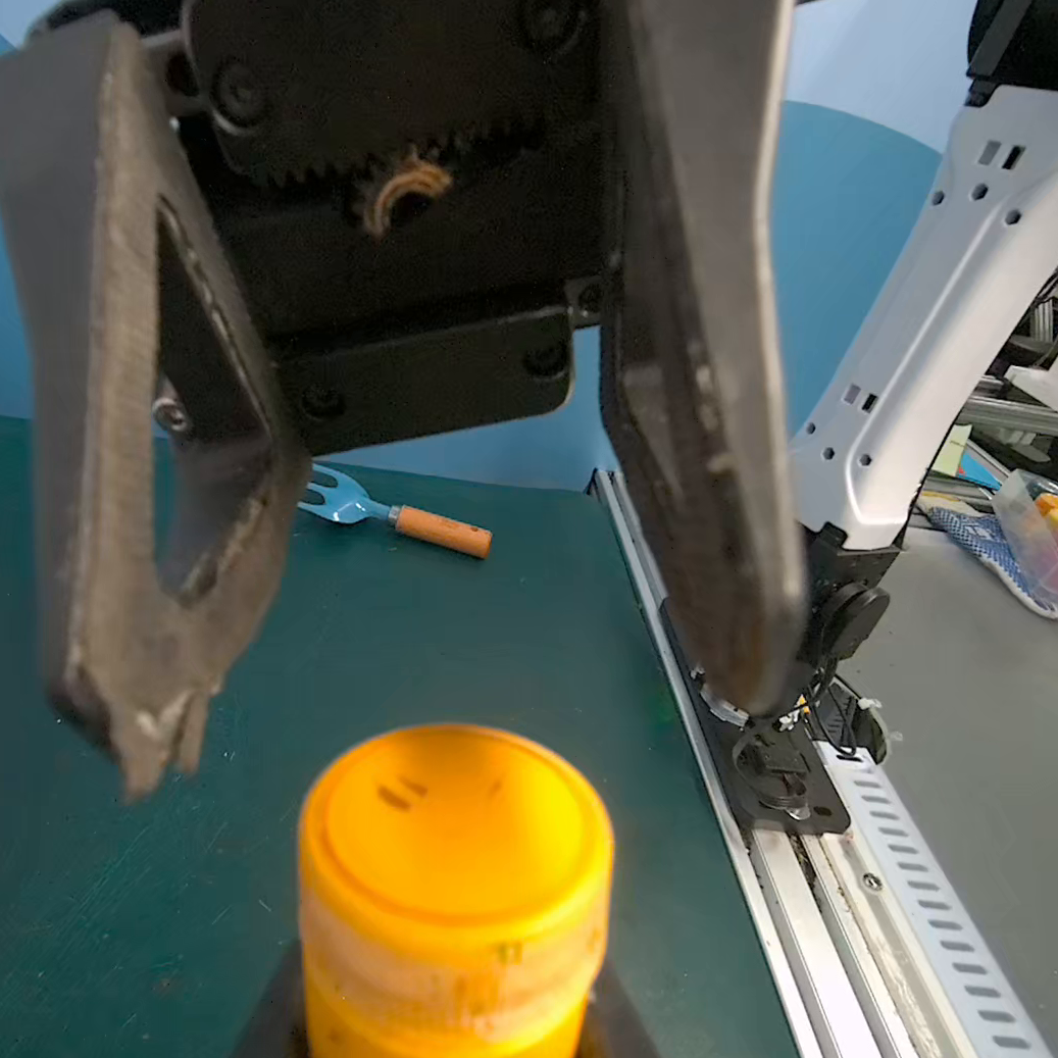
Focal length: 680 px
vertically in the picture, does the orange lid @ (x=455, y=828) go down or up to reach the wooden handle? up
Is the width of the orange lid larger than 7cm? no
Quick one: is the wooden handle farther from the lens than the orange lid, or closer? farther
